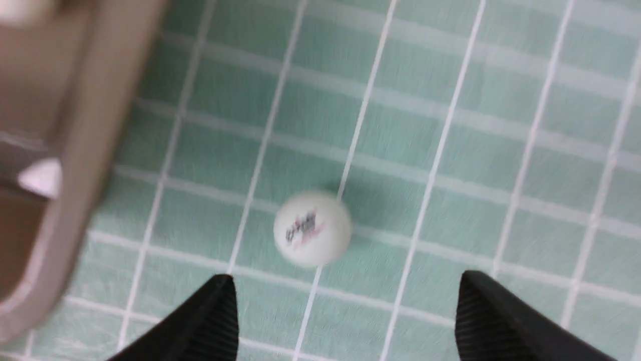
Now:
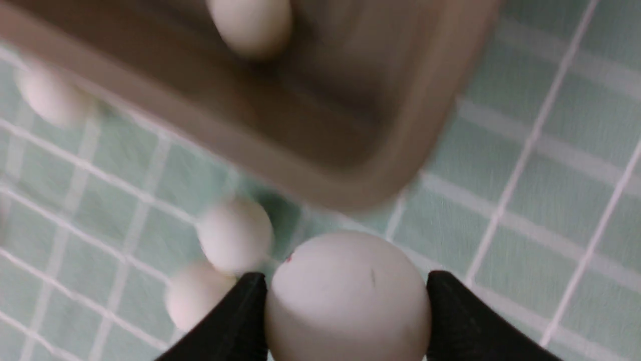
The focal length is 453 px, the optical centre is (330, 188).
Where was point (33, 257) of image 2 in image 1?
out of view
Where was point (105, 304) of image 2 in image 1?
out of view
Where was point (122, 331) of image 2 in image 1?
out of view
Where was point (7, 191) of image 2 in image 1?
out of view
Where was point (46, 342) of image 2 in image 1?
out of view
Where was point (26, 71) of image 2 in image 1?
out of view
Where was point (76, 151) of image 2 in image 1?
out of view
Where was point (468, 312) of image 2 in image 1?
on the gripper
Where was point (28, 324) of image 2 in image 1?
out of view
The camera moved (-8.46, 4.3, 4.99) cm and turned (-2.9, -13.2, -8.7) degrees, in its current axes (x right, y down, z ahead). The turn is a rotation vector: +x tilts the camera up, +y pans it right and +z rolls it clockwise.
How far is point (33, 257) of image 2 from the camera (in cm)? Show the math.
In image 1: out of view, so can't triangulate
Estimated depth: about 28.3 cm
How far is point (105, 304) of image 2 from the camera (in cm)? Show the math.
In image 1: out of view, so can't triangulate
Estimated depth: about 27.8 cm
